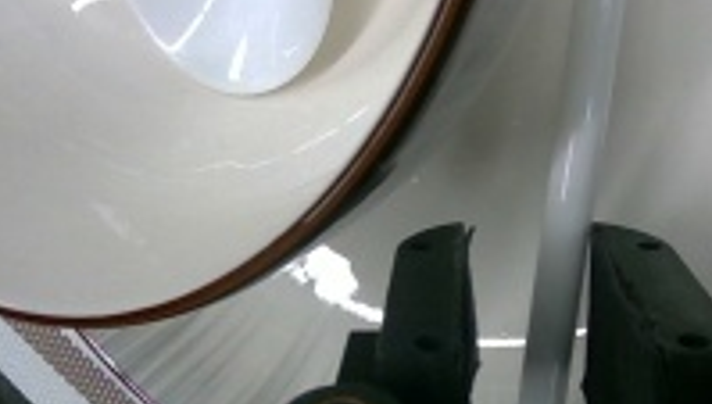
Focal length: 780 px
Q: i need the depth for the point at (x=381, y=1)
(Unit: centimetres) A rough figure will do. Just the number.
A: 13
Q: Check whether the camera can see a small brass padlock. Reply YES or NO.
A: NO
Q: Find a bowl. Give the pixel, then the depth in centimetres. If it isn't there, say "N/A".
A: (x=37, y=80), 13 cm
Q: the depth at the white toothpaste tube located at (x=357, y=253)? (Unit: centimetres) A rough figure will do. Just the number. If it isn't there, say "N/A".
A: N/A
